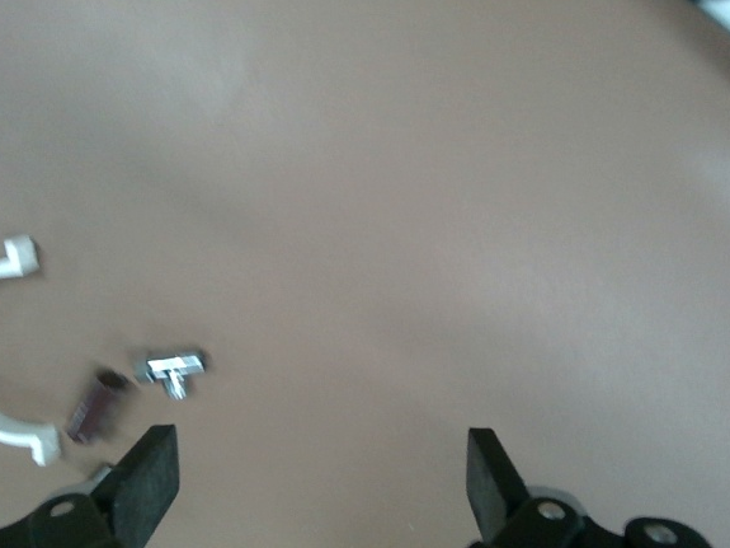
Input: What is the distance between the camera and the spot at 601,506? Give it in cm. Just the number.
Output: 46.9
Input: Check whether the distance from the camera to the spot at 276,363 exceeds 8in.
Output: yes
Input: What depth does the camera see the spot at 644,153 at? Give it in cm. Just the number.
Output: 42.6
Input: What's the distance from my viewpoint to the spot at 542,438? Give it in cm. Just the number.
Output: 45.9
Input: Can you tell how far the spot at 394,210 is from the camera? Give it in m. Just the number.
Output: 0.428
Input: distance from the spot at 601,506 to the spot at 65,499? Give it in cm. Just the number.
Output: 49.5
